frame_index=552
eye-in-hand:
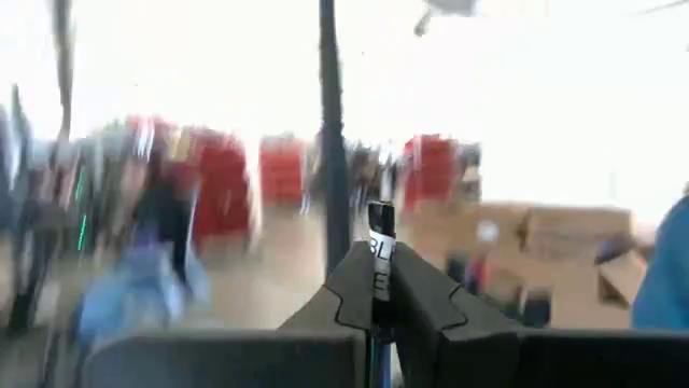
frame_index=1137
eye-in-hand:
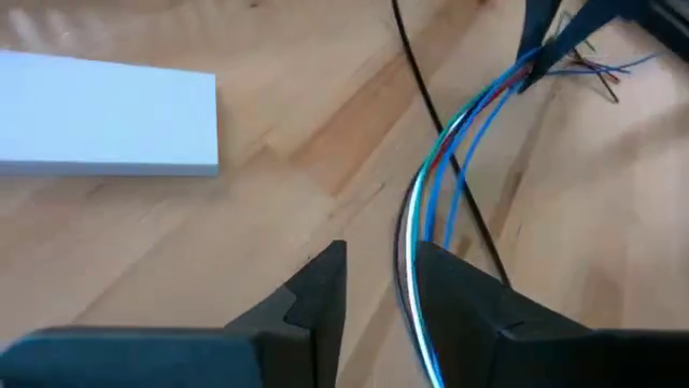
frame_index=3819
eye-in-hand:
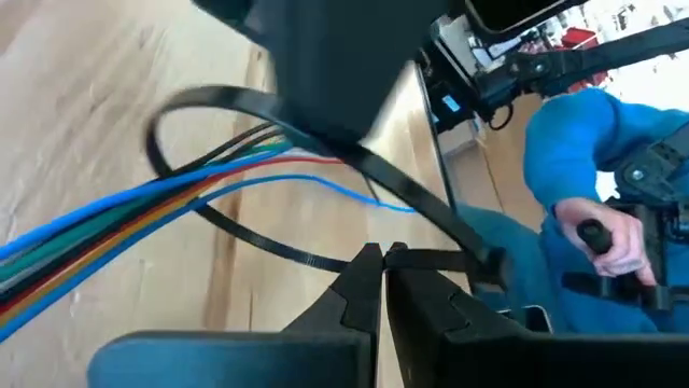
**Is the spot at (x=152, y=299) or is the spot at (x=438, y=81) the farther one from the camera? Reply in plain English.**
It's the spot at (x=438, y=81).

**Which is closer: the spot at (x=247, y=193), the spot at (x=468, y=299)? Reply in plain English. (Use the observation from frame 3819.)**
The spot at (x=468, y=299) is closer to the camera.

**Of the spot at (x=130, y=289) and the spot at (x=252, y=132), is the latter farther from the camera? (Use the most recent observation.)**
Yes

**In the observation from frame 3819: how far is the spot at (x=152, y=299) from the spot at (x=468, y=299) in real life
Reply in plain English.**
~10.9 centimeters

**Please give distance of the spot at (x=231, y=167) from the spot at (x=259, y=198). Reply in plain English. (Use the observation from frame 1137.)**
Around 2.1 centimeters.

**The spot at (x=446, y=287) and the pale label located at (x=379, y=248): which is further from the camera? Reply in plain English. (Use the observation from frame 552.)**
Farther: the pale label located at (x=379, y=248)

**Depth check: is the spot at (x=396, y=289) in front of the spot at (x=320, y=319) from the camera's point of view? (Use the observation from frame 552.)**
No

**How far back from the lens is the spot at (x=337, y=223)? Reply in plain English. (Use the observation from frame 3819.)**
Estimated at 21.3 centimeters.

